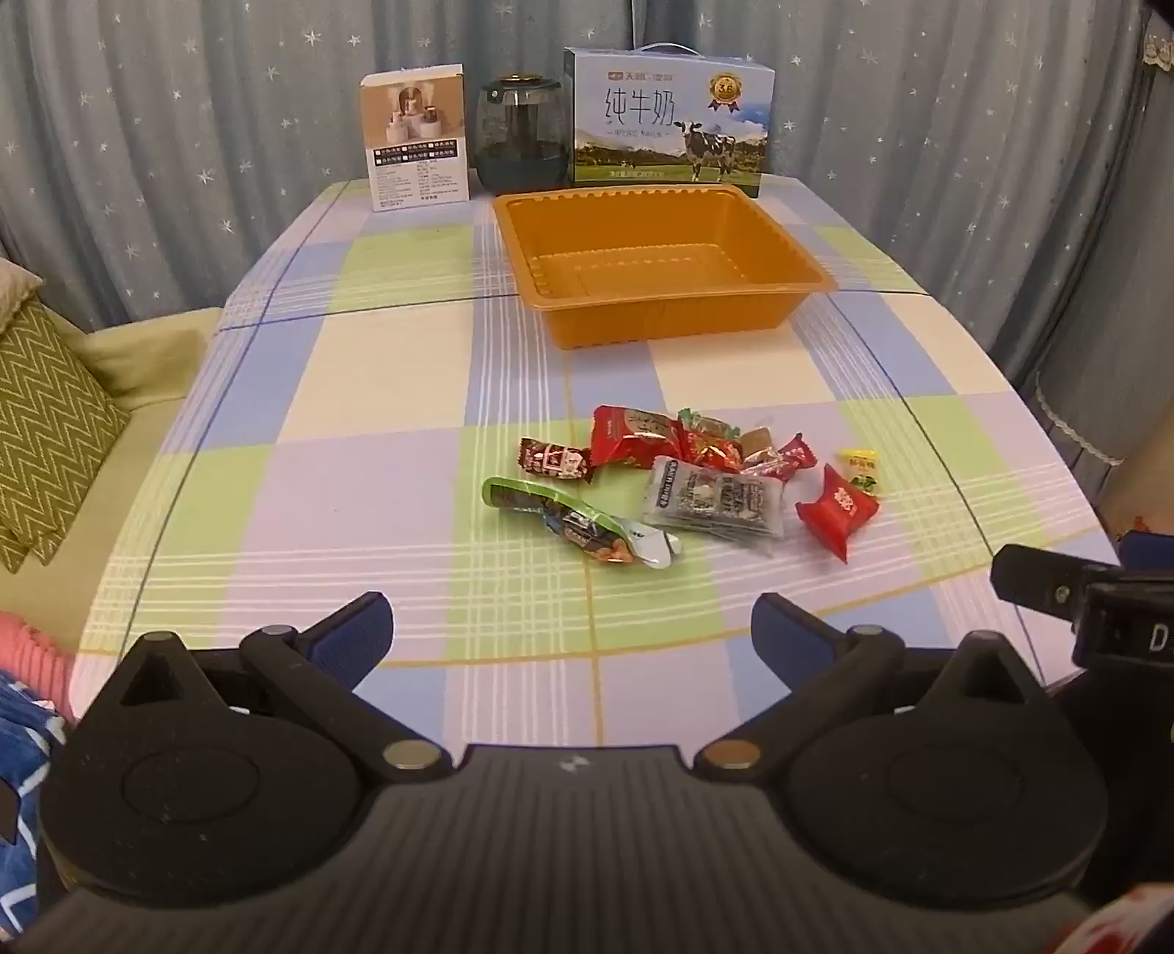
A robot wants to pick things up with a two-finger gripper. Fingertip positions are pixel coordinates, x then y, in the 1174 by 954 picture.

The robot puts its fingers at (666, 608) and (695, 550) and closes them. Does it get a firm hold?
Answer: No

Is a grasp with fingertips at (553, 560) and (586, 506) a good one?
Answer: Yes

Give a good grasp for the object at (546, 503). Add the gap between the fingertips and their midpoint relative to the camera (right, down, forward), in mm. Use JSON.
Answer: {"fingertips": [[590, 593], [623, 499]], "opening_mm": 67, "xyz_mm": [20, 44, 308]}

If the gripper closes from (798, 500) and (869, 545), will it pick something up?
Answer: Yes

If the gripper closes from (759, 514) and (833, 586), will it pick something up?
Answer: No

